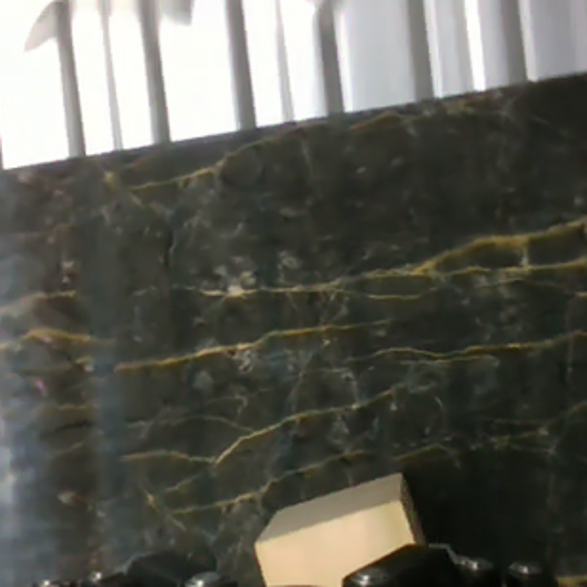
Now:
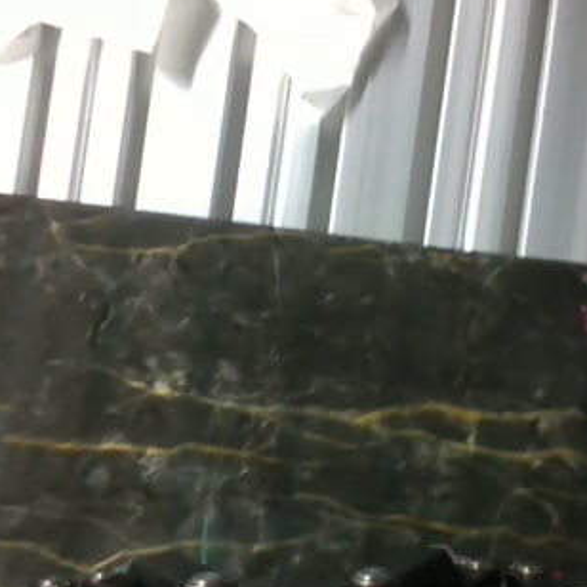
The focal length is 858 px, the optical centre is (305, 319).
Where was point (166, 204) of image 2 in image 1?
[197, 129]
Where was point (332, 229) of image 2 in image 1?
[349, 107]
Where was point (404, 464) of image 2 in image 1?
[469, 299]
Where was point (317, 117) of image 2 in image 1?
[312, 9]
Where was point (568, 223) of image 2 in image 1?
[568, 31]
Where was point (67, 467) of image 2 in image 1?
[175, 379]
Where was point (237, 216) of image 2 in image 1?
[260, 121]
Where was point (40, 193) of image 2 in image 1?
[89, 151]
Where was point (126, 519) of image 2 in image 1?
[236, 410]
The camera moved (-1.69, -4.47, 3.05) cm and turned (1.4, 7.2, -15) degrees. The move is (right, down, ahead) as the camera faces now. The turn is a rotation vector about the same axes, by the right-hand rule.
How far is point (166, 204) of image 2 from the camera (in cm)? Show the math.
In image 1: (197, 129)
Lens distortion: small
Without the rotation = (197, 129) rotated by (-1.4, -7.2, 15) degrees = (139, 111)
Disparity in y = 111 - 204 = -93 px
Pixels from centre = 111 - 319 = -208 px
Depth = (focal length × move down - pixels from centre × move ahead) / disparity = (858 × (-4.47) - (-208) × 3.05) / (-93) = (-3835.26 - (-634.4)) / (-93) = -3200.86 / (-93) = 34.4 cm
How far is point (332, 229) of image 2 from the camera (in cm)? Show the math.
In image 1: (349, 107)
Lens distortion: small
Without the rotation = (349, 107) rotated by (-1.4, -7.2, 15) degrees = (293, 134)
Disparity in y = 134 - 229 = -95 px
Pixels from centre = 134 - 319 = -185 px
Depth = (focal length × move down - pixels from centre × move ahead) / disparity = (858 × (-4.47) - (-185) × 3.05) / (-95) = (-3835.26 - (-564.25)) / (-95) = -3271.01 / (-95) = 34.4 cm
